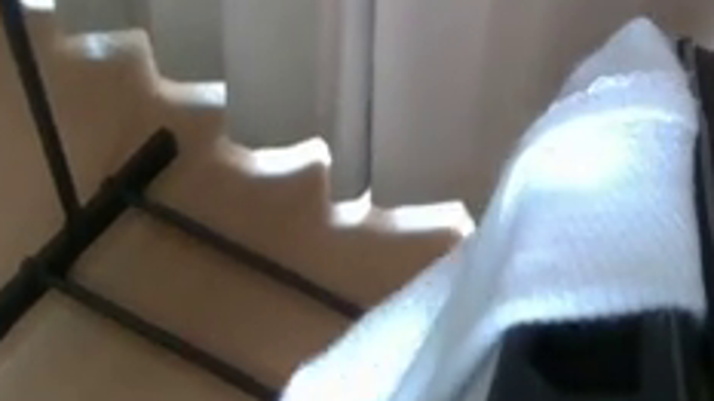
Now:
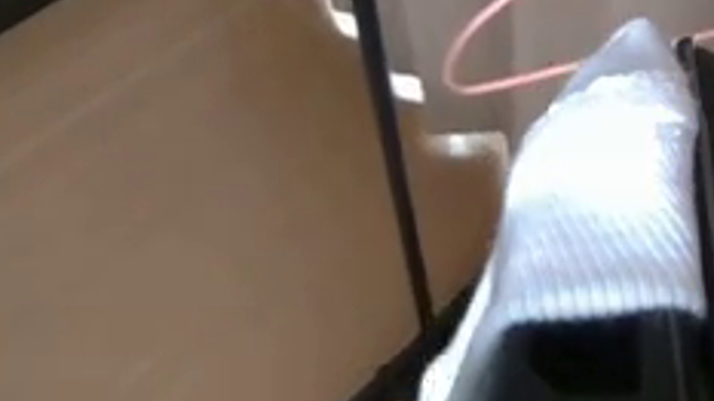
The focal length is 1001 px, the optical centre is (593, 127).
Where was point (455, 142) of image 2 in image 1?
[92, 44]
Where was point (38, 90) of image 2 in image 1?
out of view
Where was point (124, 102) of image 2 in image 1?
out of view
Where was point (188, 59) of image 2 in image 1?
out of view
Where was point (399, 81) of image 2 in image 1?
out of view
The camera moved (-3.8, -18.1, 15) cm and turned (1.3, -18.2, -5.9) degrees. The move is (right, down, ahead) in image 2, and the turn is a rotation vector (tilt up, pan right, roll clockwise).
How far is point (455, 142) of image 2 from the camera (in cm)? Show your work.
In image 1: (92, 44)
Lens distortion: small
With the camera's turn undone = (92, 44) rotated by (-1.3, 18.2, 5.9) degrees = (454, 43)
Parallax in y = 43 - 142 = -99 px
Pixels from centre = 43 - 127 = -84 px
Depth = (focal length * move down - pixels from centre * move ahead) / parallax = (1001 * (-18.1) - (-84) * 15) / (-99) = (-18118.1 - (-1260)) / (-99) = -16858.1 / (-99) = 170.3 cm
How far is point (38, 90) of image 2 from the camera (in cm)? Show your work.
In image 1: out of view, so can't triangulate
Estimated depth: about 176.0 cm
